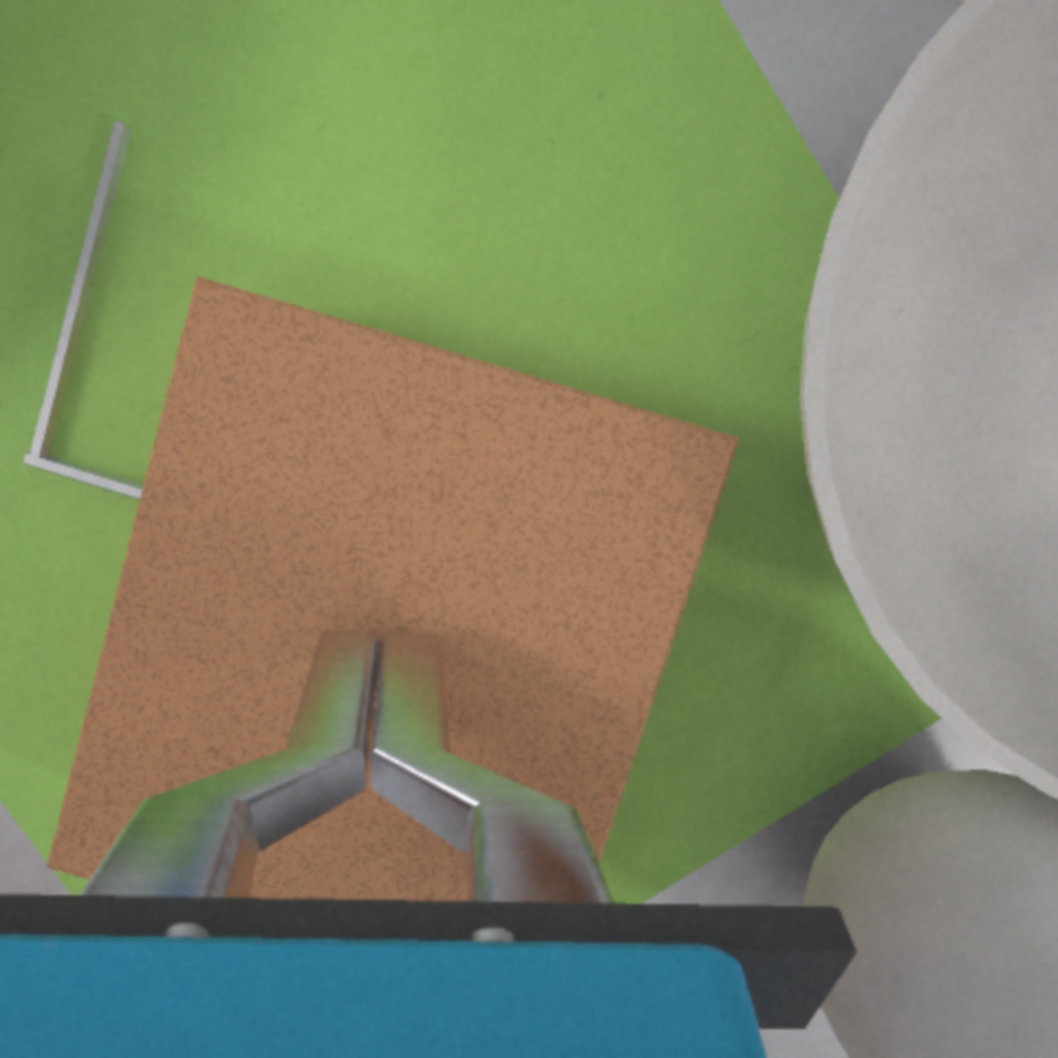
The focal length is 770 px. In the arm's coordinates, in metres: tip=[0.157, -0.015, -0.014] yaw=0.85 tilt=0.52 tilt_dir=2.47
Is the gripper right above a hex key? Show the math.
Hex key: at (71, 333)
Where the gripper would land: (383, 647)
Offset right in the picture ≈ -0.070 m
Offset up in the picture ≈ 0.058 m
Picture right, in the arm's axes = (cos(yaw), sin(yaw)) = (cos(0.85), sin(0.85)) = (0.660, 0.751)
Picture up, in the arm's axes = (-sin(yaw), cos(yaw)) = (-0.751, 0.660)
Move = offset right * picture right + offset up * picture up = -0.070 * (0.660, 0.751) + 0.058 * (-0.751, 0.660) = (-0.090, -0.014) m
New position = tip + move = (0.157, -0.015) + (-0.090, -0.014) = (0.067, -0.029) m
Length of the move = sqrt((-0.090)^2 + (-0.014)^2) = 0.091 m
Lined up (within 0.02 m)? 0.091 >= 0.02, so no
